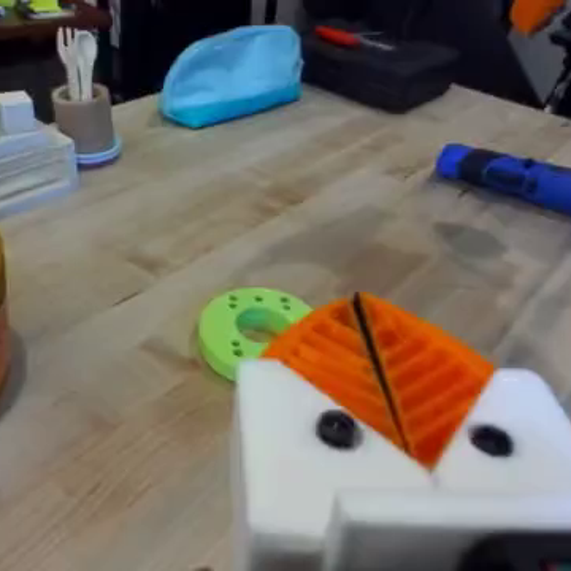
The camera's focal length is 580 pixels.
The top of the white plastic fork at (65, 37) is 11.3 centimetres above the table.
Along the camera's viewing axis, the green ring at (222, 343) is 38.7 centimetres out.
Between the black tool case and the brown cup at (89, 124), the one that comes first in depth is the brown cup.
